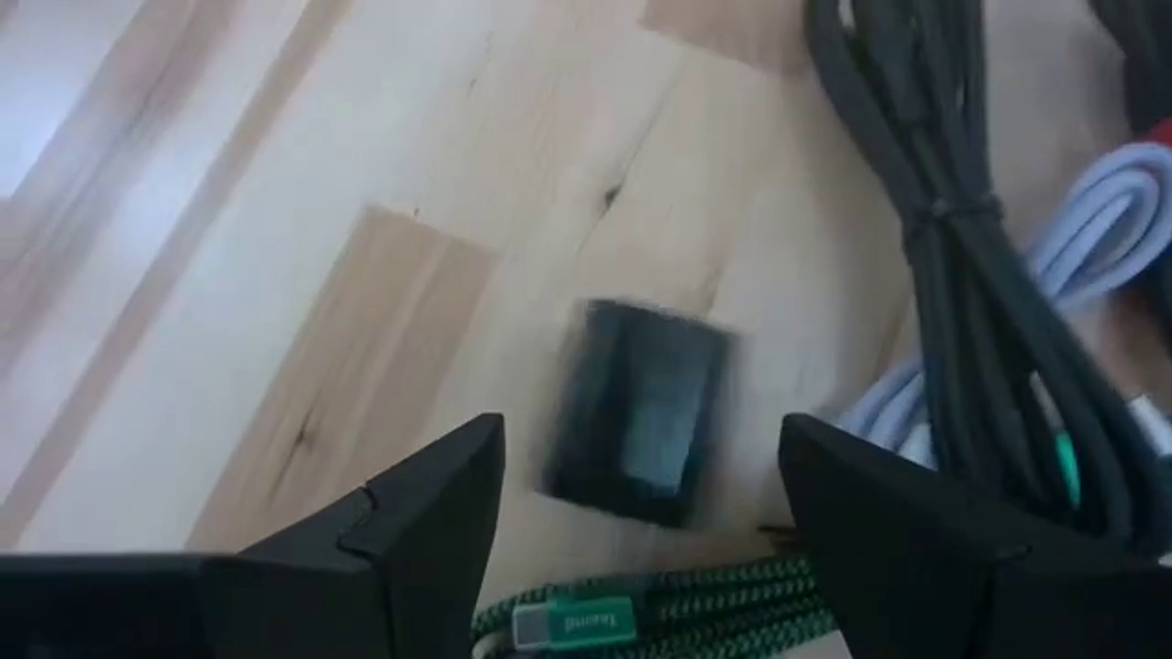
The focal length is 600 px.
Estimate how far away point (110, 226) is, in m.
0.152
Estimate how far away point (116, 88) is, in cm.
16.0
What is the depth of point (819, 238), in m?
0.148
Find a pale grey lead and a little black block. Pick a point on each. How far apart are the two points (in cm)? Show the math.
Pale grey lead: at (1099, 204), depth: about 12.4 cm
Little black block: at (632, 407), depth: about 13.5 cm
Difference in the image plane: about 10.7 cm
Depth difference = 13.5 - 12.4 = 1.1 cm
Total distance = sqrt(difference in the image plane^2 + depth difference^2) = sqrt(10.7^2 + 1.1^2) = 10.8 cm
